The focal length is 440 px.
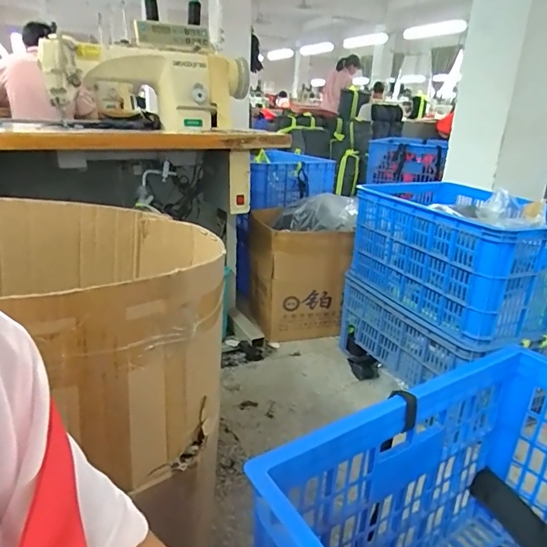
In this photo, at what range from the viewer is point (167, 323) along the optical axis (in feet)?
1.777

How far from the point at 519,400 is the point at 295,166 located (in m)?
1.248

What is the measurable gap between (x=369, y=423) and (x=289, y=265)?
3.154 ft

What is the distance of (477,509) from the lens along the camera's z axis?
0.946 meters

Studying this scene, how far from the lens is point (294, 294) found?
62.75 inches

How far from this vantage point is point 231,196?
1386 millimetres

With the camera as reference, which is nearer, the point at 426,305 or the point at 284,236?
the point at 426,305

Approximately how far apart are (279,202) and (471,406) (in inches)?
52.83

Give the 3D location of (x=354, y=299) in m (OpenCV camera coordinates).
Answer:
(0.273, 0.086, 1.496)

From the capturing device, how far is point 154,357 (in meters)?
0.541

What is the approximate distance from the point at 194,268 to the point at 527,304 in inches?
34.29

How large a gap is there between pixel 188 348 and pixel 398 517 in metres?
0.492

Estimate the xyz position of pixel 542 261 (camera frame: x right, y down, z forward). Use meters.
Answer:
(0.636, -0.029, 1.046)

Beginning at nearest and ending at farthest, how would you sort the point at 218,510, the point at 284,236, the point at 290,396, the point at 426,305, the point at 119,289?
1. the point at 119,289
2. the point at 218,510
3. the point at 426,305
4. the point at 290,396
5. the point at 284,236

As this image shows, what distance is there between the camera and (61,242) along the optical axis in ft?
3.164

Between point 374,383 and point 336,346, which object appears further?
point 336,346

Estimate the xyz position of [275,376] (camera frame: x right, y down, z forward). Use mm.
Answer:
(7, 336, 1451)

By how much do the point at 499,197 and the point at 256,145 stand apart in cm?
70.6

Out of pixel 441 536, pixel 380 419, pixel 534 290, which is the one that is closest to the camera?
pixel 380 419

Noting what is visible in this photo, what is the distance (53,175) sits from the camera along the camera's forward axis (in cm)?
142.0

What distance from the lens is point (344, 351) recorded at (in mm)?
1570

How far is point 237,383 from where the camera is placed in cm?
139.9

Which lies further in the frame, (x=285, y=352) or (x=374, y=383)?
(x=285, y=352)
